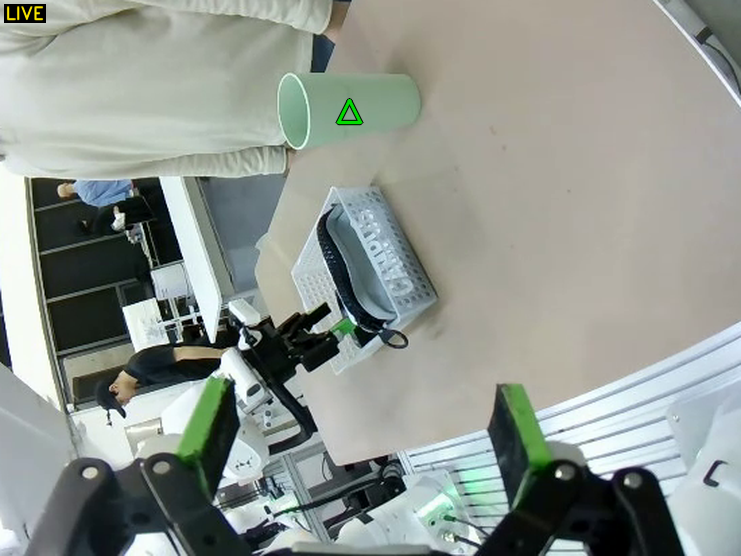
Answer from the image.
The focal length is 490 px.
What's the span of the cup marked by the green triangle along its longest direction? ~16.2 cm
